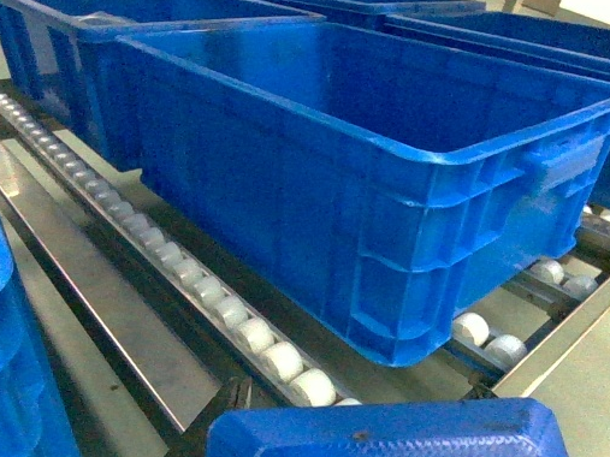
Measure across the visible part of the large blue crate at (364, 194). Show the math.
Actual size ≈ 48.3 cm
Endpoints: (143, 146), (575, 240)
Apparent size = sqrt((575 - 143)^2 + (240 - 146)^2) = 442 px
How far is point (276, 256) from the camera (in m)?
0.418
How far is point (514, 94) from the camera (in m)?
0.542
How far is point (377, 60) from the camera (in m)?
0.664
